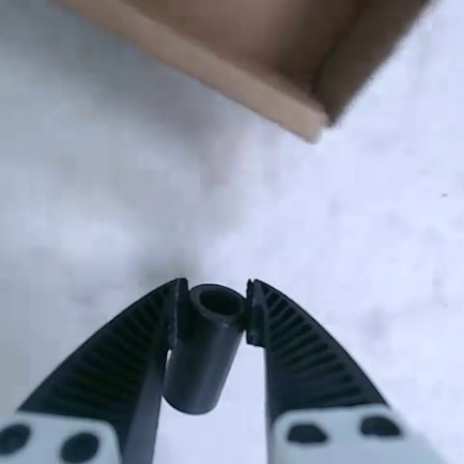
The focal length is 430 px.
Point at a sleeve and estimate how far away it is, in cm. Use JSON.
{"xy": [199, 363], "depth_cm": 12.6}
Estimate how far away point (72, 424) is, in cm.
7.6
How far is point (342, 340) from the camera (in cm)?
15.7
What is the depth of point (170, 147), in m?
0.131
